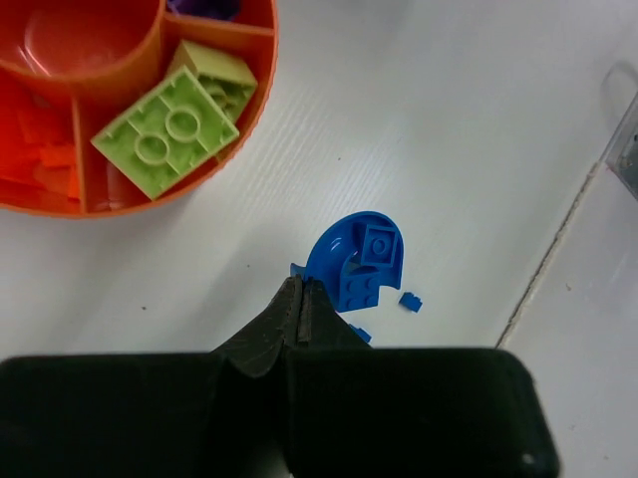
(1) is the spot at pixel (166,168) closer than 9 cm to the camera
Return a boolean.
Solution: False
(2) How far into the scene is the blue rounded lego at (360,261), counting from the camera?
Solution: 15.0 cm
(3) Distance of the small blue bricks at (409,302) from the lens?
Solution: 31.3 cm
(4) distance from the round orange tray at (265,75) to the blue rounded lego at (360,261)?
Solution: 8.8 cm
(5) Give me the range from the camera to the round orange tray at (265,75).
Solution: 16.4 cm
